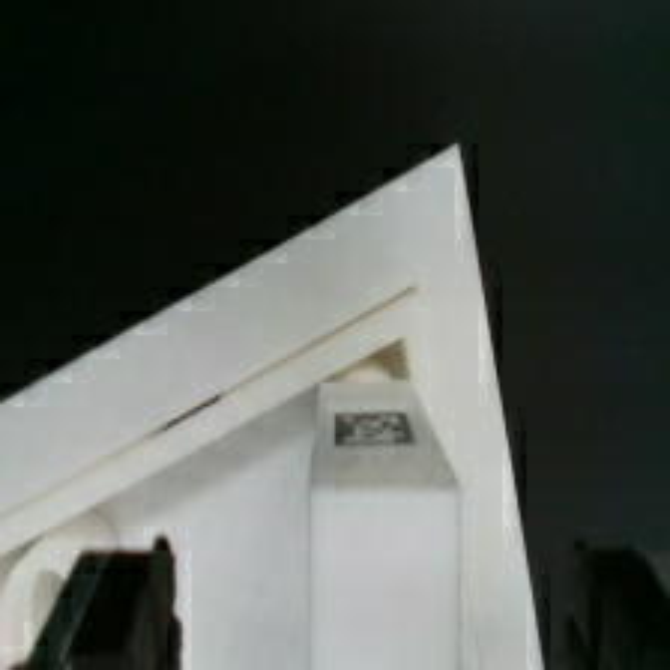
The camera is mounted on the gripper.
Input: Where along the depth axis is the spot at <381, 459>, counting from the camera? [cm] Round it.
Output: 10 cm
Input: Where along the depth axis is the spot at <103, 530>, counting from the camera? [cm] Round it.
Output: 18 cm
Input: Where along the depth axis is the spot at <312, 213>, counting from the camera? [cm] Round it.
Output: 18 cm
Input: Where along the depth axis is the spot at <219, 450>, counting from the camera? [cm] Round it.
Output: 18 cm
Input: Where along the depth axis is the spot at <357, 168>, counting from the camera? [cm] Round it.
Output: 18 cm
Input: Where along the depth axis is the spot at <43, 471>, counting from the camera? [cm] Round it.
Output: 16 cm
